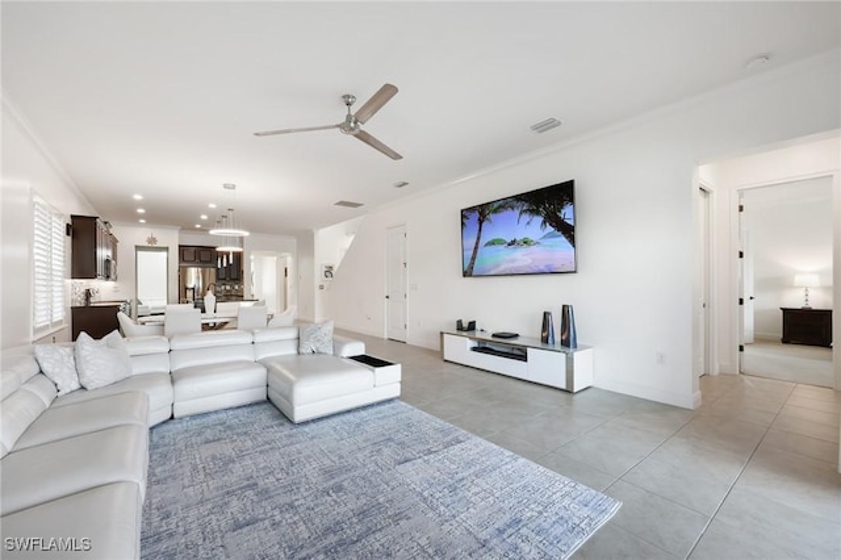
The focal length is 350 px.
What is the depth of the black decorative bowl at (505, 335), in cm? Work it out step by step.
Endpoints: (491, 335), (519, 335)
Physical size ≈ 37.7 cm
Apparent size = 519 − 491 = 28 px
Depth = focal length × physical size ÷ apparent size = 350 × 37.7 ÷ 28 = 471.3 cm
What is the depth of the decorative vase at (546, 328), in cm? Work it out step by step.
Endpoints: (547, 311), (547, 345)
Physical size ≈ 40.3 cm
Apparent size = 345 − 311 = 34 px
Depth = focal length × physical size ÷ apparent size = 350 × 40.3 ÷ 34 = 414.9 cm
